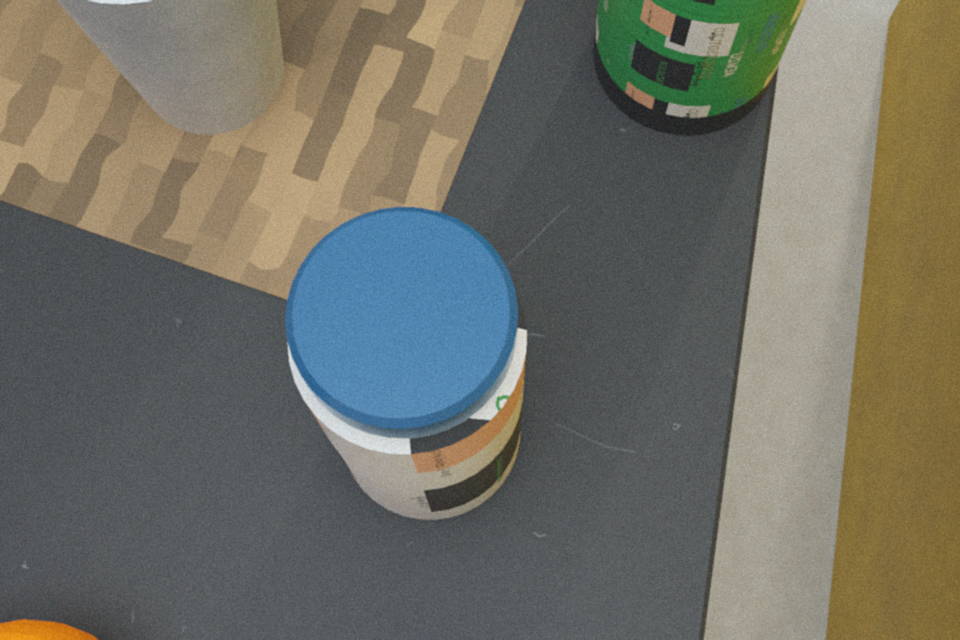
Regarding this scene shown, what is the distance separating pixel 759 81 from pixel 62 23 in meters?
0.26

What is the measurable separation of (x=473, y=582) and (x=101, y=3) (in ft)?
0.70

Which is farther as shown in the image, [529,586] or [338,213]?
[338,213]

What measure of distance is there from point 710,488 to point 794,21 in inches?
6.19

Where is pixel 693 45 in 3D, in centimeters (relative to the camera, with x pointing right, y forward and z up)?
(6.8, 39.3, 8.8)

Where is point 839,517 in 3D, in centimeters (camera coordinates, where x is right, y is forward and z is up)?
(30.1, 102.7, -16.5)

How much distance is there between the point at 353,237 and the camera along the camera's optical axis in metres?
0.30

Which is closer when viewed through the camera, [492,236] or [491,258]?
[491,258]

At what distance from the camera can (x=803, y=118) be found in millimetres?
1143

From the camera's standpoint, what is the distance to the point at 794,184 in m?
1.12

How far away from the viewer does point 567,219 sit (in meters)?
0.44

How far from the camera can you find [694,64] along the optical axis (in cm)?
40.4

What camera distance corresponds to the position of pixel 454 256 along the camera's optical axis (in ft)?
0.97

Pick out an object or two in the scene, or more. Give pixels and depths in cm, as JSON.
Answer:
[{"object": "jar", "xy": [411, 358], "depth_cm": 28.8}]

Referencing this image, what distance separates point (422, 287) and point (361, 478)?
0.10 metres

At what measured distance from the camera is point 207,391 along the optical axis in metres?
0.43

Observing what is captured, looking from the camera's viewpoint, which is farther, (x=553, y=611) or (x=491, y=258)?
(x=553, y=611)

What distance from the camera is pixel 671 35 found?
0.39 m
